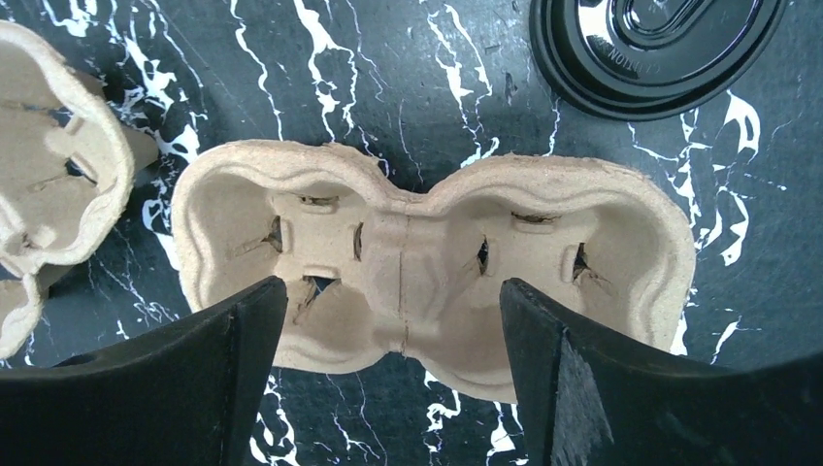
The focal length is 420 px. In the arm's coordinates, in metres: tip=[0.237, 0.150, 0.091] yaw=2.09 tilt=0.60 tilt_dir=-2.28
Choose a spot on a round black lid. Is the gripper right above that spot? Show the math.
Round black lid: pixel (639, 57)
Spot straight below the gripper: (404, 263)
Gap right in the image ~ 0.084 m
Gap up in the image ~ 0.078 m
Image right, in the arm's axes = (cos(yaw), sin(yaw)) = (cos(2.09), sin(2.09)) = (-0.496, 0.868)
Image up, in the arm's axes = (-sin(yaw), cos(yaw)) = (-0.868, -0.496)
Move = gap right * image right + gap up * image up = 0.084 * (-0.496, 0.868) + 0.078 * (-0.868, -0.496) = (-0.109, 0.034) m
Goal = tip + move = (0.237, 0.150) + (-0.109, 0.034) = (0.128, 0.184) m
Length of the move = sqrt((-0.109)**2 + 0.034**2) = 0.114 m
Lined up (within 0.02 m)? 0.114 >= 0.02, so no
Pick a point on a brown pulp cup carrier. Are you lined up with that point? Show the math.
Brown pulp cup carrier: pixel (289, 211)
Spot straight below the gripper: (404, 263)
Gap right in the image ~ -0.073 m
Gap up in the image ~ 0.007 m
Image right, in the arm's axes = (cos(yaw), sin(yaw)) = (cos(2.09), sin(2.09)) = (-0.496, 0.868)
Image up, in the arm's axes = (-sin(yaw), cos(yaw)) = (-0.868, -0.496)
Move = gap right * image right + gap up * image up = -0.073 * (-0.496, 0.868) + 0.007 * (-0.868, -0.496) = (0.030, -0.067) m
Goal = tip + move = (0.237, 0.150) + (0.030, -0.067) = (0.267, 0.083) m
Length of the move = sqrt(0.030**2 + (-0.067)**2) = 0.073 m
Lined up (within 0.02 m)? 0.073 >= 0.02, so no
